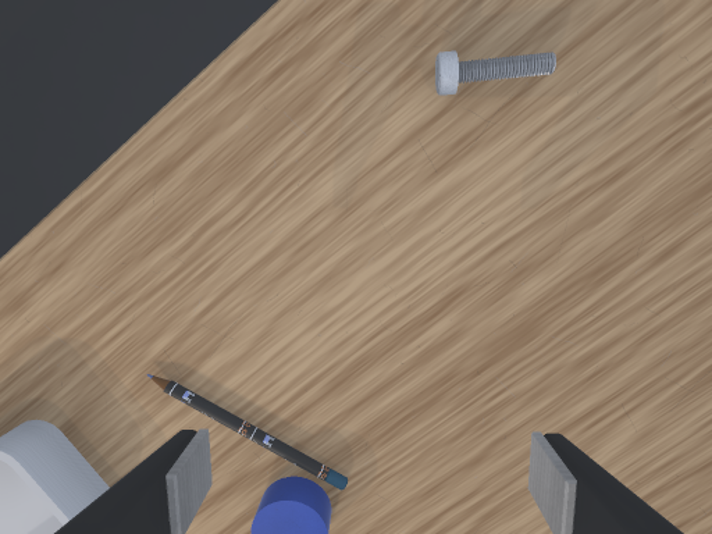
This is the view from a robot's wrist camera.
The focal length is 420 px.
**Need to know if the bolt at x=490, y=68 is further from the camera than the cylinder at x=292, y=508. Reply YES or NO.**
NO

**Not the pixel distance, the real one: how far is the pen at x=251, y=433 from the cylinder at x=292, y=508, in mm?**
I'd say 46 millimetres.

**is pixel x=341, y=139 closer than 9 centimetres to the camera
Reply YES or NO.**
NO

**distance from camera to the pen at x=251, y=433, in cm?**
Close to 24 centimetres.

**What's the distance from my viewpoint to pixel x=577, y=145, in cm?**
Close to 21 centimetres.

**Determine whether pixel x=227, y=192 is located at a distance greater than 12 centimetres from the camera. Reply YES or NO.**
YES

